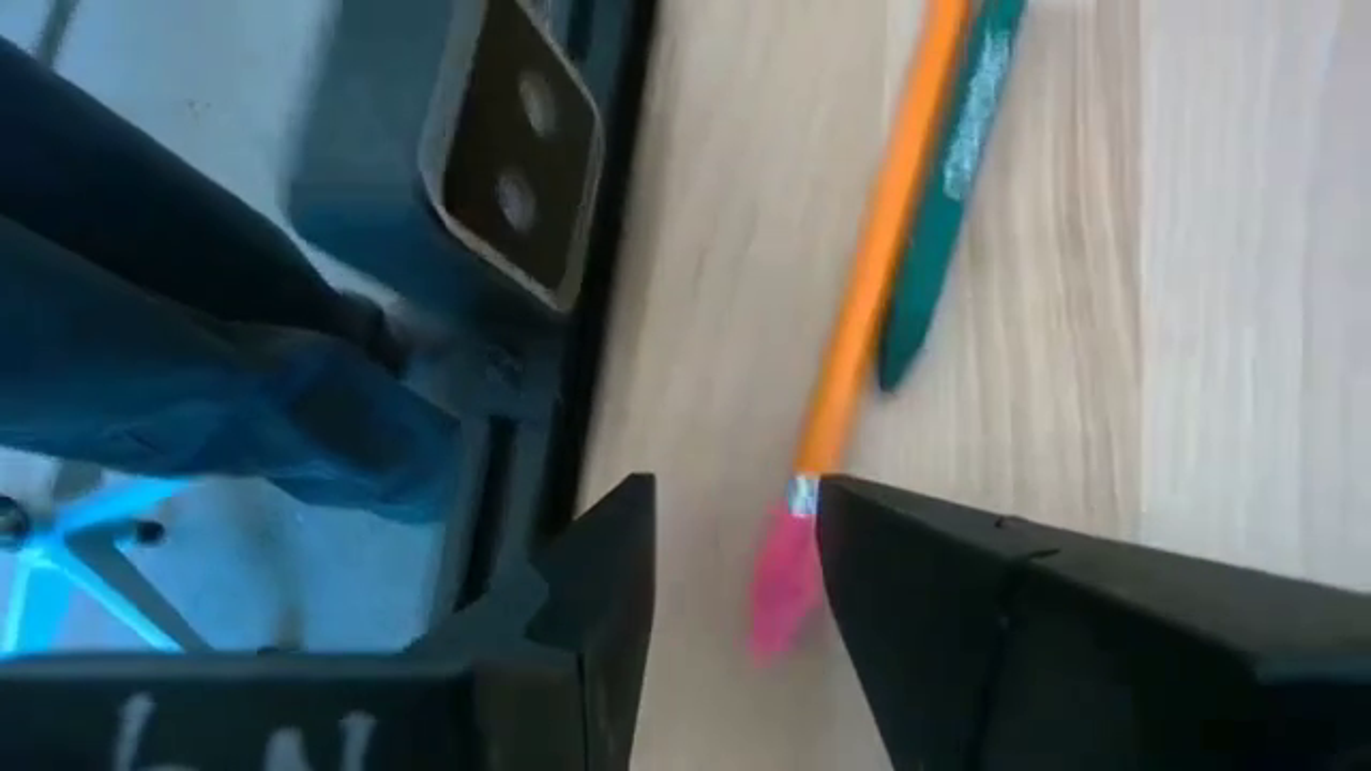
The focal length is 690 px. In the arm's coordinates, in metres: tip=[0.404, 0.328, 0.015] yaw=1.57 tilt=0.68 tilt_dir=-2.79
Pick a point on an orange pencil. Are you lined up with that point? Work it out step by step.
Orange pencil: pixel (787, 585)
Going straight down, the gripper lands at: (765, 512)
Gap right in the image ≈ 0.003 m
Gap up in the image ≈ -0.013 m
Image right, in the arm's axes = (cos(yaw), sin(yaw)) = (cos(1.57), sin(1.57)) = (0.001, 1.000)
Image up, in the arm's axes = (-sin(yaw), cos(yaw)) = (-1.000, 0.001)
Move = gap right × image right + gap up × image up = 0.003 × (0.001, 1.000) + (-0.013) × (-1.000, 0.001) = (0.013, 0.003) m
Goal = tip + move = (0.404, 0.328) + (0.013, 0.003) = (0.417, 0.331) m
Length of the move = √(0.013² + 0.003²) = 0.013 m
Lined up (within 0.02 m)? 0.013 < 0.02, so yes
